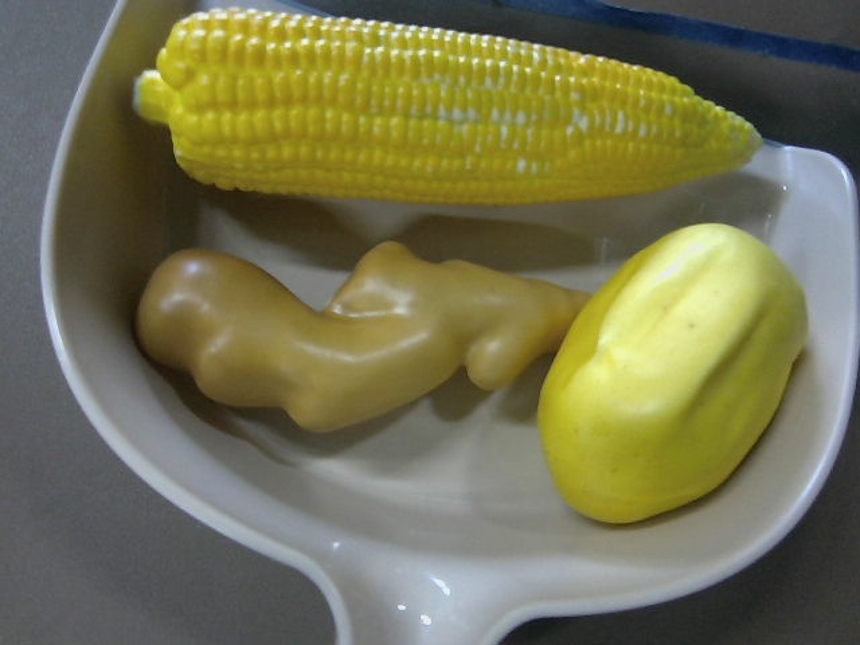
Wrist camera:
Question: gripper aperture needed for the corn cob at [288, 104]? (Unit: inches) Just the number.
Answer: 1.8

